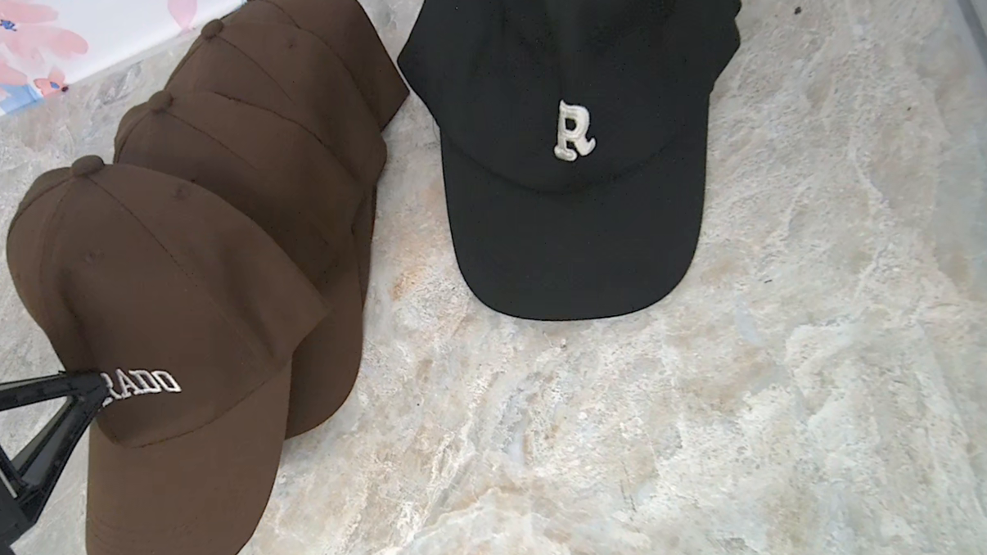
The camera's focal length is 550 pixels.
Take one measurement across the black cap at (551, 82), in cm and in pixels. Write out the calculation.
Physical span ~ 21.1 cm
Edges: (403, 50), (706, 117)
Span in the image = sqrt((706 - 403)**2 + (117 - 50)**2) = 310 px
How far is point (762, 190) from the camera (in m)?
0.361
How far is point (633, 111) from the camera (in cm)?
33.4
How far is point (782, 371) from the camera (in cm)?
33.9
